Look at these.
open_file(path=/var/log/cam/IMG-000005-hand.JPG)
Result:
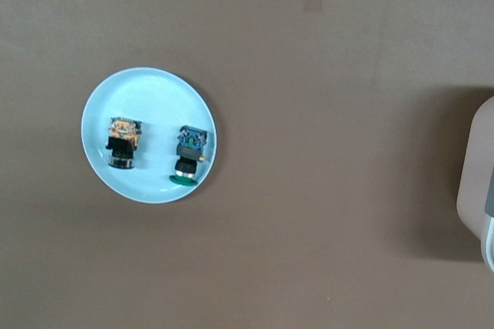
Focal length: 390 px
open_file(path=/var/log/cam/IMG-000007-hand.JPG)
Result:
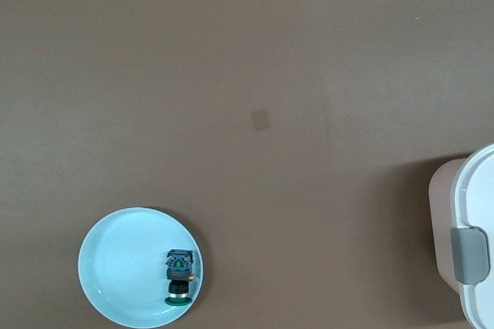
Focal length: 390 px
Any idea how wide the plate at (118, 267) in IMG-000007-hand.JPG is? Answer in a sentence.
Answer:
I'd put it at 18.5 cm.
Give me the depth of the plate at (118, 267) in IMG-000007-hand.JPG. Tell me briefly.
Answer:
Somewhere near 58.4 cm.
